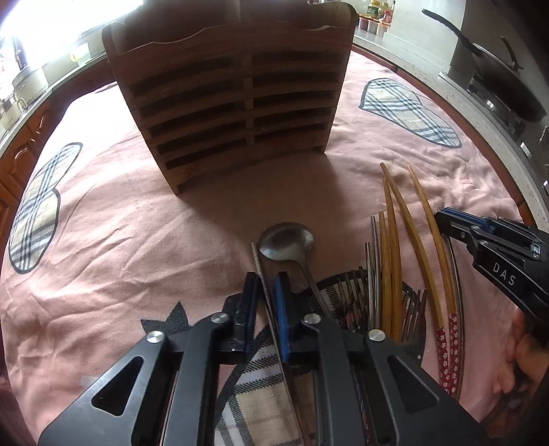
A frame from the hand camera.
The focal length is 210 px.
Compute the depth of the thin metal chopstick @ (257, 260) in camera coordinates.
=> Approx. 0.131m
distance from camera to the surface at (399, 198)?
=> Approx. 0.150m
Is the pink cloth @ (137, 240) out past 0.2m from the camera? (Y/N)
=> N
What's the distance from my viewpoint to the slatted wooden utensil rack @ (233, 102)?
=> Approx. 0.115m
how far away is the metal spoon @ (286, 240) from the pink cloth @ (137, 240)
=> Approx. 0.107m
